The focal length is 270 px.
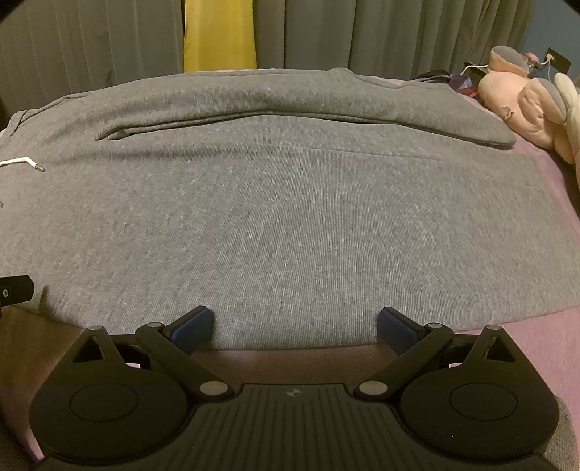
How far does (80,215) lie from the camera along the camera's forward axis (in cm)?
19.1

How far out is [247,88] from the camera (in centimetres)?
25.0

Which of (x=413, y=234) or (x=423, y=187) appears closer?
(x=413, y=234)

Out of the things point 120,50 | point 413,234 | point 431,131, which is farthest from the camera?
point 120,50

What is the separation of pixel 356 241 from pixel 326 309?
0.197 feet

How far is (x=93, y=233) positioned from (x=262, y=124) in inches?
7.82

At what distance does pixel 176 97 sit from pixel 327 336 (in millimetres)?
283

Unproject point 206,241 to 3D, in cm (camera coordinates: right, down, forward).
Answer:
(-6.4, -0.3, 19.0)

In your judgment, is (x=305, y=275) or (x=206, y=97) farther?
(x=206, y=97)

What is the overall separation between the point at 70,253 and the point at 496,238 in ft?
1.288

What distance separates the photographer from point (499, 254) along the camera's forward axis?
0.678 ft

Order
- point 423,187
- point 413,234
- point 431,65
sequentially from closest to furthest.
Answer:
1. point 413,234
2. point 423,187
3. point 431,65

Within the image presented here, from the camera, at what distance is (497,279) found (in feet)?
0.620

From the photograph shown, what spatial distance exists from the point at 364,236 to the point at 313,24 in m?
1.064

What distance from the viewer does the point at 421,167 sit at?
0.259 metres

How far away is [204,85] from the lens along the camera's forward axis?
0.253 metres

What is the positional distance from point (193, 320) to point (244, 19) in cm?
110.8

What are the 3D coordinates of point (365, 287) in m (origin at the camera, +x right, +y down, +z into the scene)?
(0.048, 0.028, 0.177)

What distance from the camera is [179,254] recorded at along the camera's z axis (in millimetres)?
182

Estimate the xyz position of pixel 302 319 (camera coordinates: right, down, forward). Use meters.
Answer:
(0.005, 0.045, 0.162)

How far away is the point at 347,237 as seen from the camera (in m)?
0.199

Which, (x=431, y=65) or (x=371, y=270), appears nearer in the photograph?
(x=371, y=270)

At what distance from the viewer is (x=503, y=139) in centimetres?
33.6
